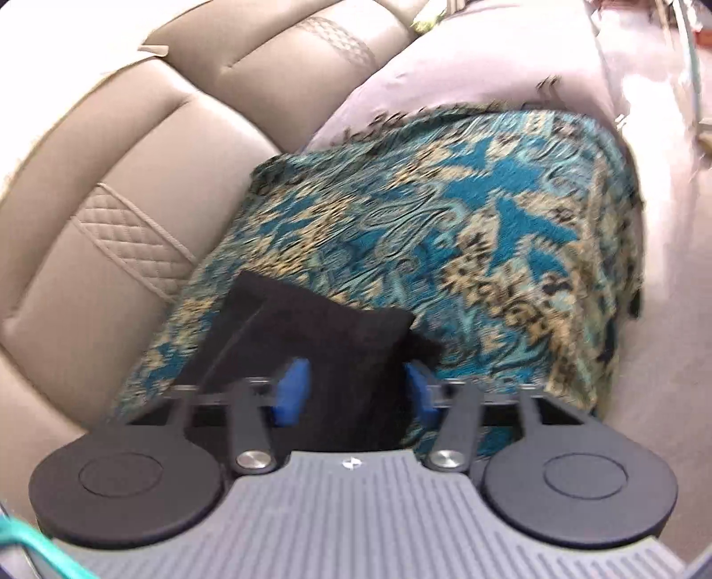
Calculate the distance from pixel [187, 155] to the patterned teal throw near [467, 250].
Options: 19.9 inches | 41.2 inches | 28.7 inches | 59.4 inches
19.9 inches
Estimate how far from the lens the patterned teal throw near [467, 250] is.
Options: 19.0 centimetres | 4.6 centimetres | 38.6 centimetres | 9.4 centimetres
19.0 centimetres
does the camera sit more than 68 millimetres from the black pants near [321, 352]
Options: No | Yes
Yes
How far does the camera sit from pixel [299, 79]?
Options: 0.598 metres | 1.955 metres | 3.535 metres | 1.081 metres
0.598 metres
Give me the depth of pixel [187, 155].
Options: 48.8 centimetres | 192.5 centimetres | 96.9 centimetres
48.8 centimetres
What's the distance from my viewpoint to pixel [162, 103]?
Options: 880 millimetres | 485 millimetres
485 millimetres
